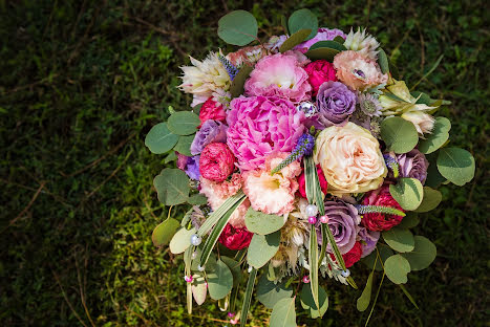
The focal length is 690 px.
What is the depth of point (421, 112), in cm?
82.6
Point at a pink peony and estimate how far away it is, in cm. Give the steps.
Pixel: (261, 129)
Edges: (228, 145), (299, 111)
Span in the image = √((299 − 228)² + (145 − 111)²) = 79 px
Physical span ≈ 9.1 cm
Depth = focal length × physical span / span in the image = 690 × 9.1 / 79 = 79.5 cm
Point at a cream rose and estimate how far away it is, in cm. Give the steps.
Pixel: (349, 159)
Edges: (324, 129), (375, 189)
Span in the image = √((375 − 324)² + (189 − 129)²) = 79 px
Physical span ≈ 8.9 cm
Depth = focal length × physical span / span in the image = 690 × 8.9 / 79 = 77.7 cm
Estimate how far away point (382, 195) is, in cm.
81.9
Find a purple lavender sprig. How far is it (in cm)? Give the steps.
Pixel: (378, 210)
Edges: (356, 208), (404, 213)
Span in the image = √((404 − 356)² + (213 − 208)²) = 48 px
Physical span ≈ 5.7 cm
Depth = focal length × physical span / span in the image = 690 × 5.7 / 48 = 81.9 cm
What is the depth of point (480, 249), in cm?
117.0
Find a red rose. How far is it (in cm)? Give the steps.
Pixel: (379, 217)
Edges: (380, 231), (382, 187)
Span in the image = √((382 − 380)² + (231 − 187)²) = 44 px
Physical span ≈ 5.3 cm
Depth = focal length × physical span / span in the image = 690 × 5.3 / 44 = 83.1 cm
